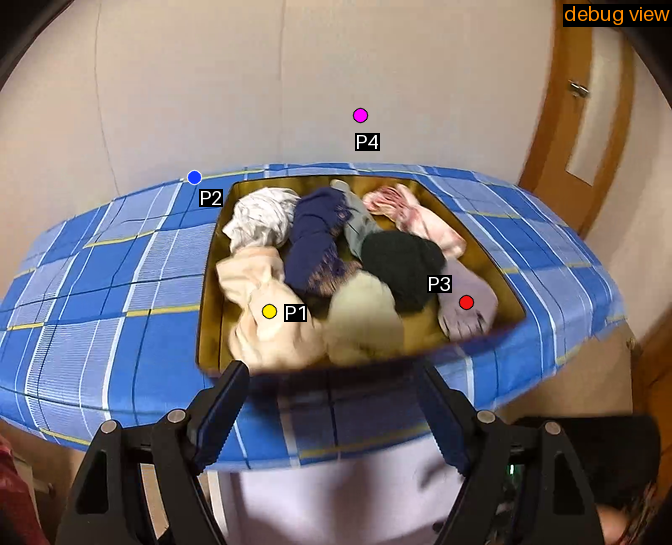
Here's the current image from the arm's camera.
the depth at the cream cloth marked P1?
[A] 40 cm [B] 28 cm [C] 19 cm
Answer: C
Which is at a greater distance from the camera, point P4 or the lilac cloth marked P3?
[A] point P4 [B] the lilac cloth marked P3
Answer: A
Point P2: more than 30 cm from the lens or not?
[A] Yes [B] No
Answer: A
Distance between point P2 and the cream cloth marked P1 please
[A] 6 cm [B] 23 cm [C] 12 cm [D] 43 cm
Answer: D
